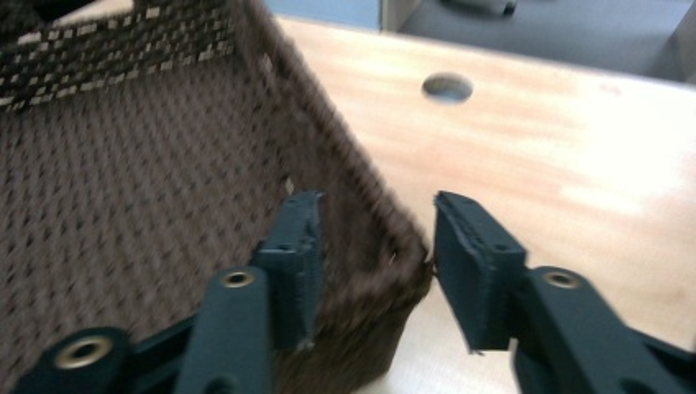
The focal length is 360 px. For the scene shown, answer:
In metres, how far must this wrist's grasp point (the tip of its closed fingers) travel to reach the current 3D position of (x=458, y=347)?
0.129

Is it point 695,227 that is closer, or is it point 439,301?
point 439,301

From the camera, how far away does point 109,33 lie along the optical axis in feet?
1.108

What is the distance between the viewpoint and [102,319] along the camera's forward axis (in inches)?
8.17

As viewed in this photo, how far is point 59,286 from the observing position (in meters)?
0.223

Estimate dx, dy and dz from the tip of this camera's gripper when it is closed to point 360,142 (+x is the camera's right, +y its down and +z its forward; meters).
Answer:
(0.003, -0.054, 0.200)

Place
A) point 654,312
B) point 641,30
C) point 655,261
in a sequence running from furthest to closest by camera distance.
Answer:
point 641,30 > point 655,261 > point 654,312

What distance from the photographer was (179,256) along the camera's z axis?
0.234m

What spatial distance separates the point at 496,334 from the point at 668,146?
32.9 cm

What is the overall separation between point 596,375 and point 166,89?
394 millimetres

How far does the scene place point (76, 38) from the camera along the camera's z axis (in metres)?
0.330

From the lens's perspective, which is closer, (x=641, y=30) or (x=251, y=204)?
(x=251, y=204)

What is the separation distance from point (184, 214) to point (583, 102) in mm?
363

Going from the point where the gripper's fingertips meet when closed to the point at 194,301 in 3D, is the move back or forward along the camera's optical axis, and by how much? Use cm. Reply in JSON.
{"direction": "forward", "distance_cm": 10.0}

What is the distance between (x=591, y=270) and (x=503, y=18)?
1.773 m

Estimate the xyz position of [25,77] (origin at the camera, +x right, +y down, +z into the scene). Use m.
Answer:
(-0.298, -0.110, 0.328)

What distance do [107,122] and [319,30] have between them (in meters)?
0.266

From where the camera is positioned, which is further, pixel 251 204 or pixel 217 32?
pixel 217 32

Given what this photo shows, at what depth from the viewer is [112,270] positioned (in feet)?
0.751

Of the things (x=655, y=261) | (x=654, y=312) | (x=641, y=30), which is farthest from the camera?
(x=641, y=30)

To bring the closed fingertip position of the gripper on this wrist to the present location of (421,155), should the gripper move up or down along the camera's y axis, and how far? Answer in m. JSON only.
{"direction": "up", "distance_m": 0.041}

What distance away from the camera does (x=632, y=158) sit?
0.936ft

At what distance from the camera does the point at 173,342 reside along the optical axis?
6.3 cm

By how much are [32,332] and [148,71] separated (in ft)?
0.876

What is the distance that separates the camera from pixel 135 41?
350 millimetres

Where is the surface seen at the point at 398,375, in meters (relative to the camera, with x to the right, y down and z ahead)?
(0.027, 0.096, 0.192)

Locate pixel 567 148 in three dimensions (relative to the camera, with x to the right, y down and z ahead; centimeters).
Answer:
(18.3, -4.0, 29.6)
